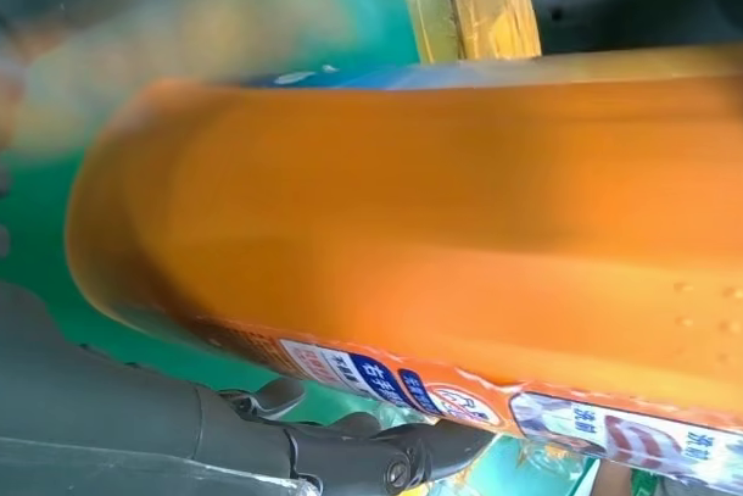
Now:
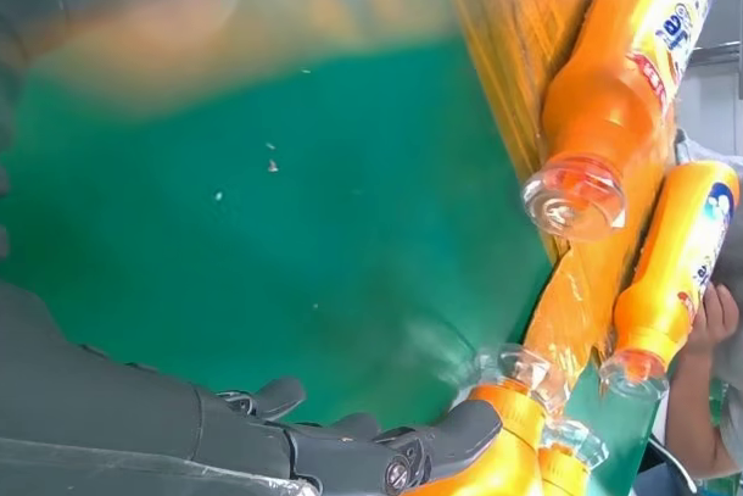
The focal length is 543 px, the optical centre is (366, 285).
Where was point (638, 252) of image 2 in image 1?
hidden
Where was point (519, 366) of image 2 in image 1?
hidden
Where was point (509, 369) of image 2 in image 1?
hidden
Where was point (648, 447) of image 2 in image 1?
out of view
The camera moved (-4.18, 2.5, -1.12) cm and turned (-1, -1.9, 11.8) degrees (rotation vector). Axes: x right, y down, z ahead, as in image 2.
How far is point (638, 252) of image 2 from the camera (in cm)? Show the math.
Match in image 1: hidden, so can't triangulate
Depth ~ 63.7 cm
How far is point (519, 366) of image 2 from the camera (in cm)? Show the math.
Match in image 1: hidden, so can't triangulate
Depth ~ 37.2 cm
